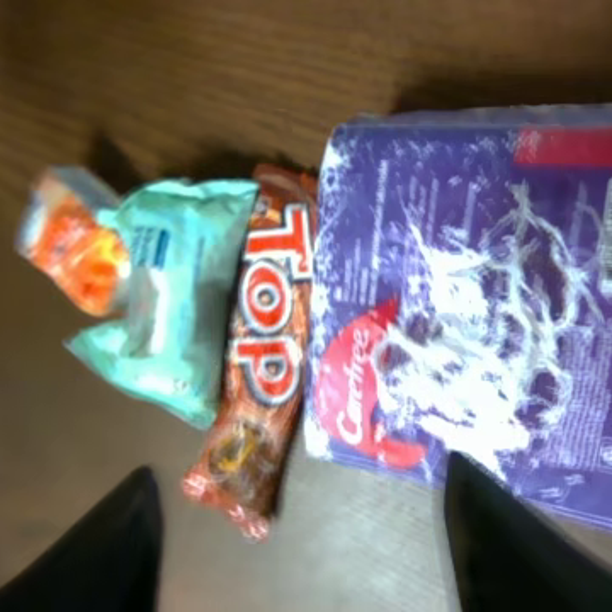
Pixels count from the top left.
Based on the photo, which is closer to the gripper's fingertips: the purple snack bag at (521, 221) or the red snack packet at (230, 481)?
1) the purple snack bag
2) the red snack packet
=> 1) the purple snack bag
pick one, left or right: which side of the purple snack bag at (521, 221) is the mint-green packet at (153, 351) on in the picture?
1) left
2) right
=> 1) left
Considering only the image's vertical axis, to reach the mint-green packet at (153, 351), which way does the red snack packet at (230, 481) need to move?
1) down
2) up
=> 2) up
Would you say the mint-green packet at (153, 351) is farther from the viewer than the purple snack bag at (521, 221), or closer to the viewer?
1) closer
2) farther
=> 2) farther
